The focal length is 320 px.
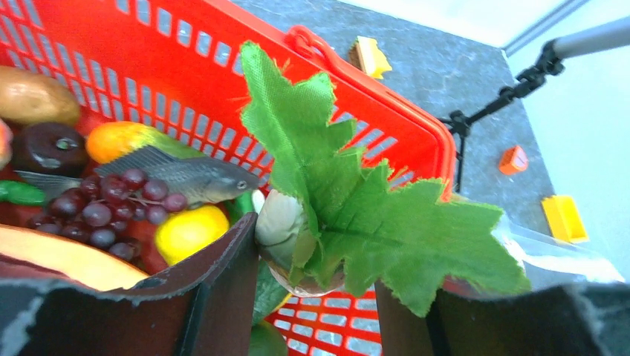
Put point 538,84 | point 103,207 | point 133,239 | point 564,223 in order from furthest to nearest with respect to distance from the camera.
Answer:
point 564,223 → point 538,84 → point 133,239 → point 103,207

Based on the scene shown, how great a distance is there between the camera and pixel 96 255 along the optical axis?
256 mm

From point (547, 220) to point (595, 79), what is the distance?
332 mm

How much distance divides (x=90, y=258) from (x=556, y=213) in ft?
2.660

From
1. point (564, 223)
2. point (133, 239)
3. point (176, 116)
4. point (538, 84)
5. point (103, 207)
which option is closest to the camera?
point (103, 207)

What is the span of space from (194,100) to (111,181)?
103mm

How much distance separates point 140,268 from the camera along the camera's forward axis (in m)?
0.330

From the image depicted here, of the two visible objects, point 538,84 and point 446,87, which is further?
point 446,87

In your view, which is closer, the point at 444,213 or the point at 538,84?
the point at 444,213

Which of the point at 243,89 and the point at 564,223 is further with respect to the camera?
the point at 564,223

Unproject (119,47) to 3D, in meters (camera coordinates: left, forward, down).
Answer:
(0.170, 0.271, -0.112)

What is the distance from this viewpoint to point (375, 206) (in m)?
0.085

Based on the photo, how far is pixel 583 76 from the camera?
721mm

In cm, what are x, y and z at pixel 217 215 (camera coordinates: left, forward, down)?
(11.0, 34.3, 3.9)

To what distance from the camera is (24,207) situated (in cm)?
31.6

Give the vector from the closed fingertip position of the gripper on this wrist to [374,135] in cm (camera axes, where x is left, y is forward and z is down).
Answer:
(-5.3, 14.8, -5.9)

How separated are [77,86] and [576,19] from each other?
98.0 cm

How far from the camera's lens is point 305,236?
110mm

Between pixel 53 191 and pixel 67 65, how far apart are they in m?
0.126

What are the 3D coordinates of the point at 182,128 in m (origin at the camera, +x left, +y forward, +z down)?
(0.150, 0.349, -0.055)

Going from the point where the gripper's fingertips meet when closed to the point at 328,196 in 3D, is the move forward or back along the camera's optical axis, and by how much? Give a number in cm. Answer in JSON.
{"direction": "back", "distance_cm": 5.3}

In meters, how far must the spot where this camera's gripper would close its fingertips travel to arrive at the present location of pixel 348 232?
0.059

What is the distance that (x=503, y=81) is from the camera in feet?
2.630

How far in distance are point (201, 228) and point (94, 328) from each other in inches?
12.20

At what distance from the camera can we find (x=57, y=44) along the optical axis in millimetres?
290

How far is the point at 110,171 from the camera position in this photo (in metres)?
0.306

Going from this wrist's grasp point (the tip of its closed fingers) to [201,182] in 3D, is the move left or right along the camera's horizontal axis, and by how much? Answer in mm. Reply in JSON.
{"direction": "left", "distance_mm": 117}
